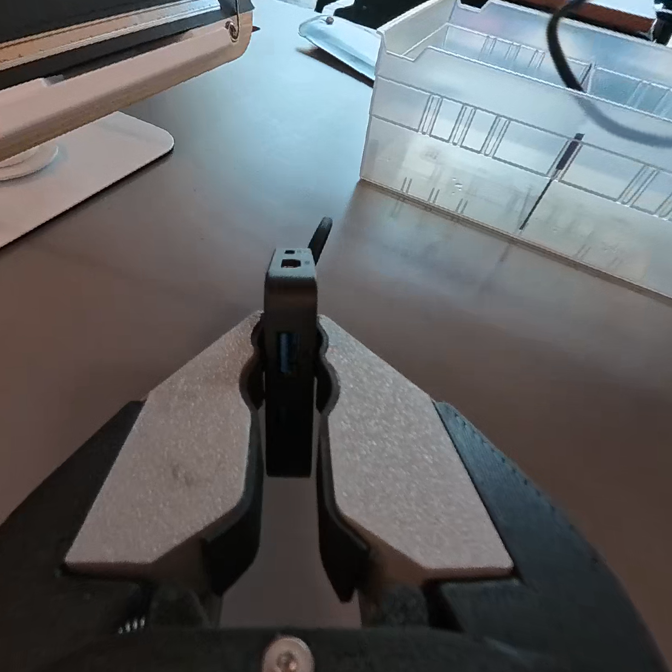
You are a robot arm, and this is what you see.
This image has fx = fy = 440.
the spot at pixel [552, 209] range from camera: 33.4 centimetres
camera range to the spot at pixel [194, 391]: 9.4 centimetres
camera distance the spot at pixel [260, 24] minus the slim black switch near [289, 317]: 51.5 centimetres
measured distance the spot at pixel [498, 190] to the slim black switch near [289, 317]: 28.0 centimetres
the spot at pixel [132, 552] vs the spot at pixel [338, 92] nearer: the spot at pixel [132, 552]
distance camera to the spot at pixel [498, 190]: 34.0 centimetres
the spot at pixel [98, 151] distance to camera: 32.4 centimetres
straight-line distance the spot at pixel [552, 209] to the spot at pixel [98, 151]: 33.4 centimetres
